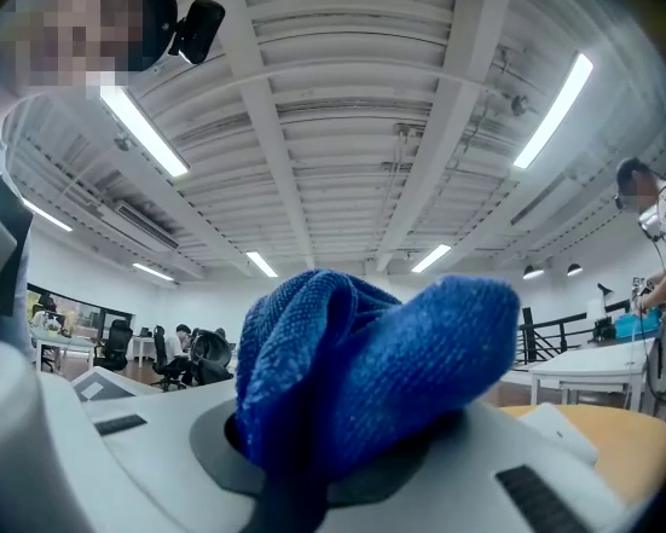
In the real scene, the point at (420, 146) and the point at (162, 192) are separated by 2.9 m, point to point.
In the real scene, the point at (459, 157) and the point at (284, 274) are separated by 3.4 m, point to point.
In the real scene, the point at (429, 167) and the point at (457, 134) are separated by 0.4 m, point to point.
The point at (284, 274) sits 3.7 m from the camera.
